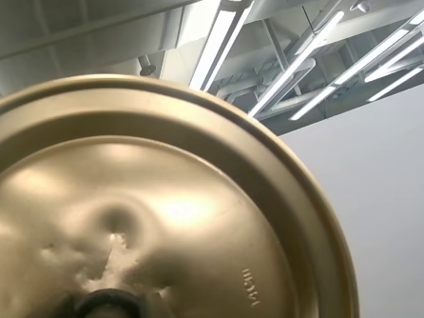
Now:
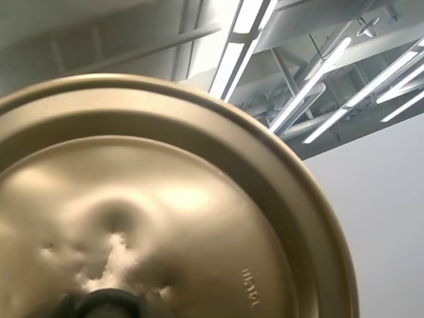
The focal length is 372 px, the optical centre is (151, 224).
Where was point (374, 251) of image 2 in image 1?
[353, 228]
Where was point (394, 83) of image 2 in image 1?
[382, 62]
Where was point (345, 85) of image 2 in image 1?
[335, 62]
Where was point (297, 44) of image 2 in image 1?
[289, 15]
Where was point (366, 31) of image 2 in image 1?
[359, 6]
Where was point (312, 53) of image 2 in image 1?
[304, 27]
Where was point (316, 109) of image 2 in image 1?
[304, 85]
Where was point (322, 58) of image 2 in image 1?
[314, 32]
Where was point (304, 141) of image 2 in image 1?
[291, 118]
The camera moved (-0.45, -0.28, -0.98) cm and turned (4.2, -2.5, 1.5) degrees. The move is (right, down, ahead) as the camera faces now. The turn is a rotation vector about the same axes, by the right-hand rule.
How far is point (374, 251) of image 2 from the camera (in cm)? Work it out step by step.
Match in image 1: (353, 228)
Lens distortion: small
Corrected for the turn = (353, 228) rotated by (-4.2, 2.5, -1.5) degrees = (376, 250)
Parallax in x = 376 - 374 = 2 px, too small to triangulate
Depth by eye ~ 56.2 cm
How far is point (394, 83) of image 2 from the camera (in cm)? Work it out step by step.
Match in image 1: (382, 62)
Lens distortion: small
Corrected for the turn = (382, 62) rotated by (-4.2, 2.5, -1.5) degrees = (394, 83)
Parallax in x = 394 - 394 = 0 px, too small to triangulate
Depth by eye ~ 474.0 cm
